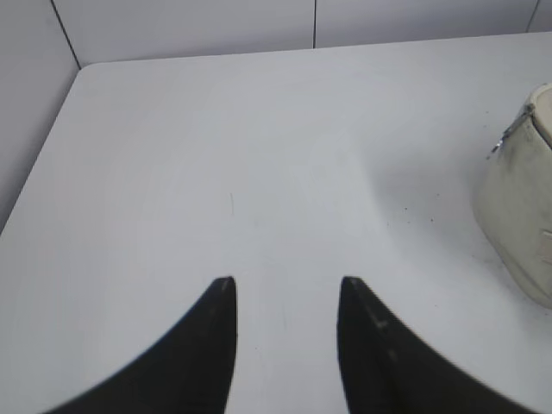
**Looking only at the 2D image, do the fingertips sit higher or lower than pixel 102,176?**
The fingertips are lower in the 2D image.

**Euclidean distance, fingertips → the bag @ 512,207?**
I'd put it at 12.7 inches.

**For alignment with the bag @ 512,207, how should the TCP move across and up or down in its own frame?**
You'd move 7.9 inches right and 2.7 inches down.

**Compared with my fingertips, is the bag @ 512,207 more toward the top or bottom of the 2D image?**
The bag @ 512,207 is closer to the top edge than the fingertips.

